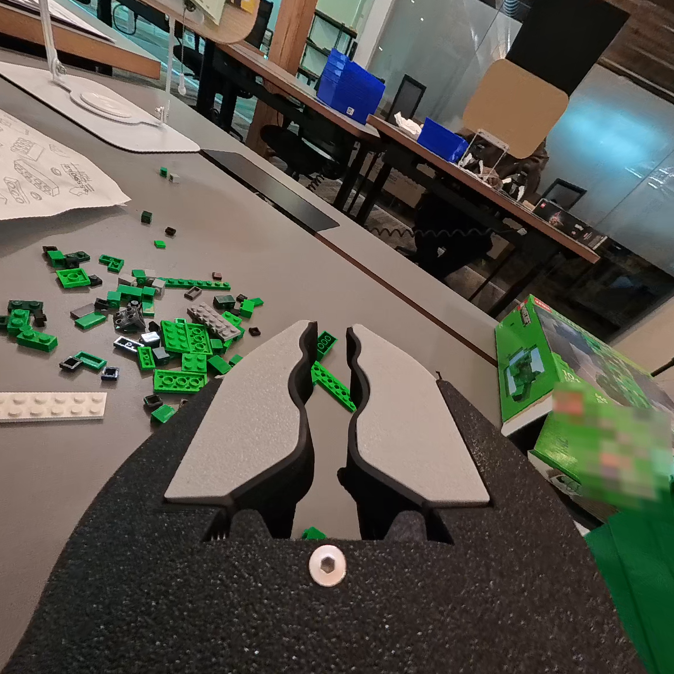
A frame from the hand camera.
**Guess how far the grey table at pixel column 240, row 228 is from the lens. Give it in mm. Just the number.**
408

**Distance of the white plate at pixel column 43, row 407 from the lens? Give it in mm. Just the number.**
159

**I'm trying to tell which is farther from the camera, point column 82, row 63 or point column 512, row 96.**
point column 512, row 96

**What's the as-the-crow-flies distance from point column 529, row 121 to the grey table at pixel column 240, row 228? Give it in mm. Just the number.**
1457

**What's the distance to point column 473, row 23 from the camera position? Give it in mm. Just the number.**
2974

**what is distance of point column 360, row 526 to the camera
Give it in mm. Just the number.**
190

**Where along the depth axis is point column 376, row 390, counting from the camera? Give it in mm. Just the number.**
90

**Please report the distance between the lens and point column 24, row 414. Give it in mm. Just the number.**
153

